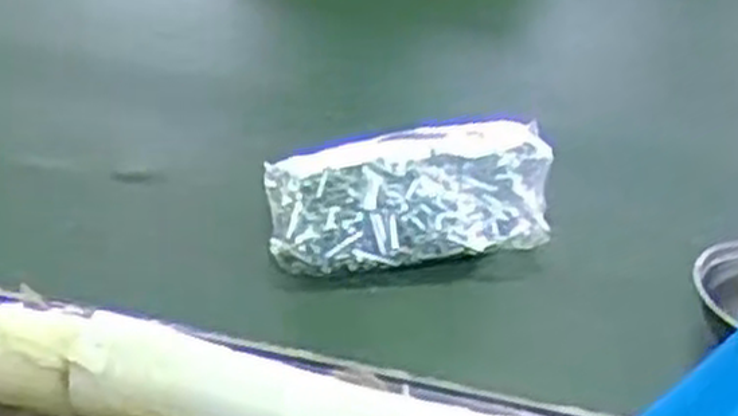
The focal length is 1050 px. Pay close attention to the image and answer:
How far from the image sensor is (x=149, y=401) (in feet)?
2.618

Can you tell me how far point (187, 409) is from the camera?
0.789m

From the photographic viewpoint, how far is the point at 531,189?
1022 millimetres

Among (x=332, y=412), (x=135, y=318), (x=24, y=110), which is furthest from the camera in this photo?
(x=24, y=110)

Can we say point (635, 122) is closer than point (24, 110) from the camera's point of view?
No

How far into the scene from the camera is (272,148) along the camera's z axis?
4.158 feet

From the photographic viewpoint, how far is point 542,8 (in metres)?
1.476

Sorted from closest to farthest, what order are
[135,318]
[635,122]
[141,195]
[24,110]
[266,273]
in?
[135,318], [266,273], [141,195], [24,110], [635,122]

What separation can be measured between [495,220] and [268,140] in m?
0.371

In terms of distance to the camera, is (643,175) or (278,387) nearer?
(278,387)

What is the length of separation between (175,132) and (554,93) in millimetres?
519

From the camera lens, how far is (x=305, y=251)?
37.36 inches

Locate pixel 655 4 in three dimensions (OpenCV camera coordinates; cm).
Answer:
(40.0, -28.5, 148.1)

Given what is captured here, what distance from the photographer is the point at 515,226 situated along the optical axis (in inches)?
40.07

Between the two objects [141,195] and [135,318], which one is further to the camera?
[141,195]

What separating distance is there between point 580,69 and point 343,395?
31.51 inches

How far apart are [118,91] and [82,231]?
0.318 metres

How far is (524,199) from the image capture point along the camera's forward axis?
40.35 inches

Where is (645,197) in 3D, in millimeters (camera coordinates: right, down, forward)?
(397, -15, 1523)

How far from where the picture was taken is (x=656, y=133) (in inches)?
57.98

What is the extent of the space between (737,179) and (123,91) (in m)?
0.887

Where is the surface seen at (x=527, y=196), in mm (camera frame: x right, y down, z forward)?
(153, -11, 1023)

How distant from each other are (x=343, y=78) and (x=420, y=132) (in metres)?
0.364
